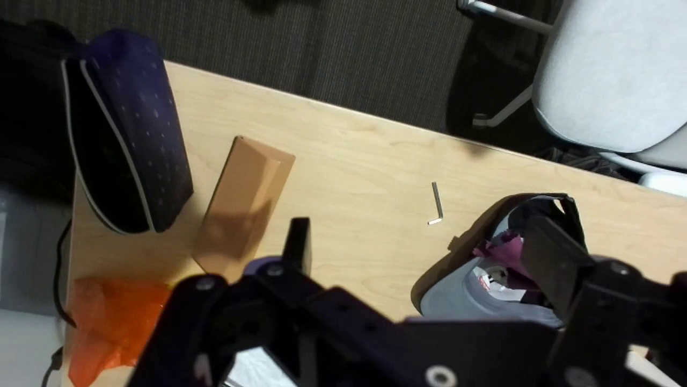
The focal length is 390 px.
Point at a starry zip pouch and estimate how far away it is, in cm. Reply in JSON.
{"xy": [122, 119], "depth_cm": 32.2}
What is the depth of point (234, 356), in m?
0.12
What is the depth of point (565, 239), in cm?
13.8
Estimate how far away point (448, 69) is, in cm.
124.8
